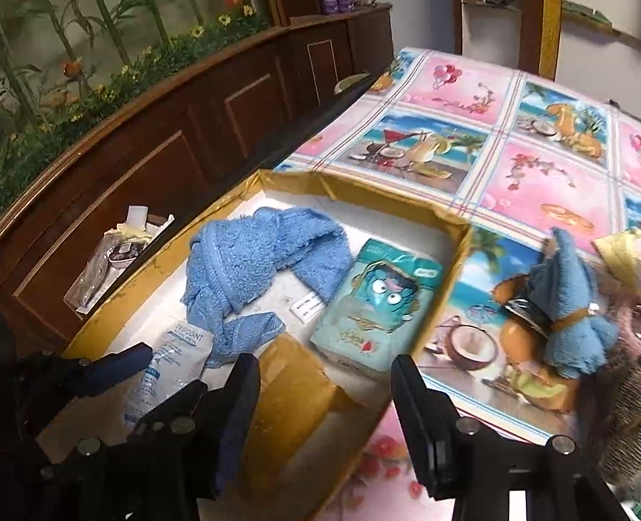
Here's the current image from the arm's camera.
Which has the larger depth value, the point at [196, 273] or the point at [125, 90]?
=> the point at [125, 90]
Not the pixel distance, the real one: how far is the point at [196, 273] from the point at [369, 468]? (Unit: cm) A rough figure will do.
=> 15cm
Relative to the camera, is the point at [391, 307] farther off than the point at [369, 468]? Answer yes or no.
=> yes
